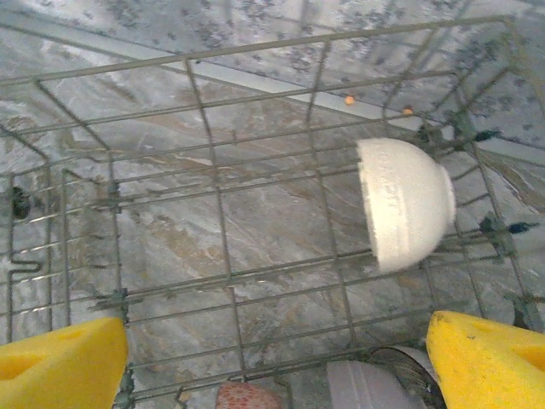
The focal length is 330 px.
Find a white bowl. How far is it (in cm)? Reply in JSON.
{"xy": [410, 202], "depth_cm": 23.2}
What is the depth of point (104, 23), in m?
0.44
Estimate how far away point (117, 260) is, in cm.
33.5
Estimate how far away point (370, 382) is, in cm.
23.8
